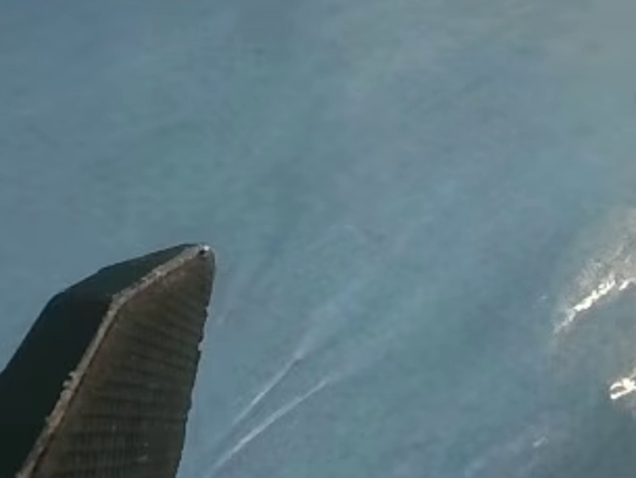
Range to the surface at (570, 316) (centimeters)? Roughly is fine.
22
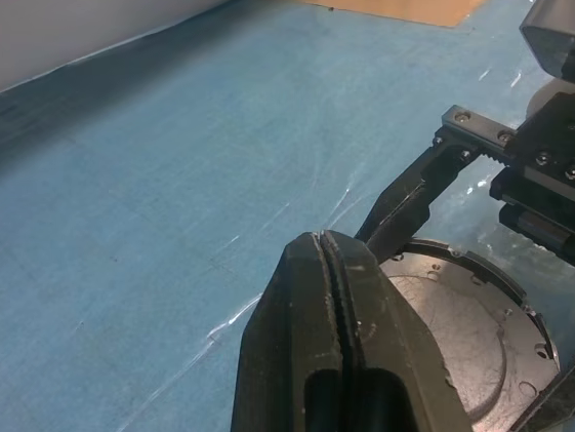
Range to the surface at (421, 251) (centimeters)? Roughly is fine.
18
